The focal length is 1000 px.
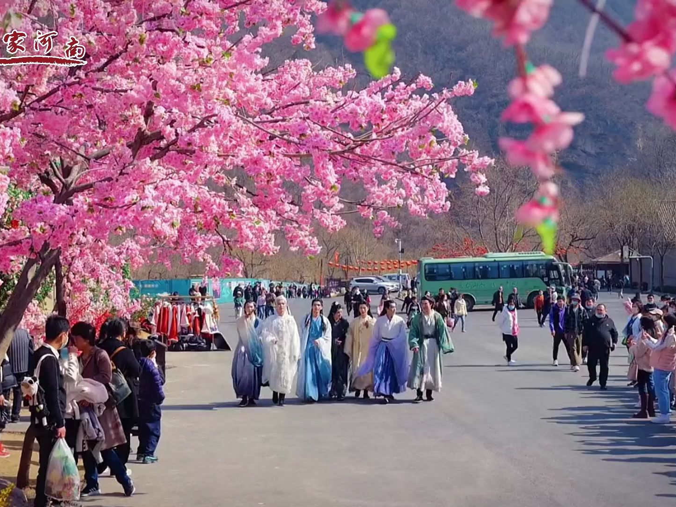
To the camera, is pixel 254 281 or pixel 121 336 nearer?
pixel 121 336

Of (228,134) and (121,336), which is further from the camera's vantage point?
(121,336)

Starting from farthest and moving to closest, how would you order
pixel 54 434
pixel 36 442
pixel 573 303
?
pixel 573 303
pixel 36 442
pixel 54 434

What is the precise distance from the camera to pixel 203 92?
8.32 metres

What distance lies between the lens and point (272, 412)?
49.9 ft

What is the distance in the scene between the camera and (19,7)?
8.36 m

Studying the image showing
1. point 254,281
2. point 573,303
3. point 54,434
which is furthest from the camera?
point 254,281

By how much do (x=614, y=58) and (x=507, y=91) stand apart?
23 cm

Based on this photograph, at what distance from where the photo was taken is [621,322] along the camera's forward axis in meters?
36.1

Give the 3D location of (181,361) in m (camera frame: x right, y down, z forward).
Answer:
(-3.91, 2.70, 25.08)

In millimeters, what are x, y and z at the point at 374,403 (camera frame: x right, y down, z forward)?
(588, 2416, 16085)

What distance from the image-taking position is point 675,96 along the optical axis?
2038mm

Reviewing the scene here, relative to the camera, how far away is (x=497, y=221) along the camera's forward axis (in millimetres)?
77747

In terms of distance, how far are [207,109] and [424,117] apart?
2382 mm

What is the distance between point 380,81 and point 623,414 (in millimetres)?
6048

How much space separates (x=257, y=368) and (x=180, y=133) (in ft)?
26.5

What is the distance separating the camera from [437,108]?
9.99 m

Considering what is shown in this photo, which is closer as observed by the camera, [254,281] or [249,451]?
[249,451]

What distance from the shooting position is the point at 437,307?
26480mm

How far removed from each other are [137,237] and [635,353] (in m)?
7.84

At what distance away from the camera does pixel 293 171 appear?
9.84 metres

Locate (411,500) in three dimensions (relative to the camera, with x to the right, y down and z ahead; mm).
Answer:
(653, 2197, 8839)

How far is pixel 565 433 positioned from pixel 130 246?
7.26 meters
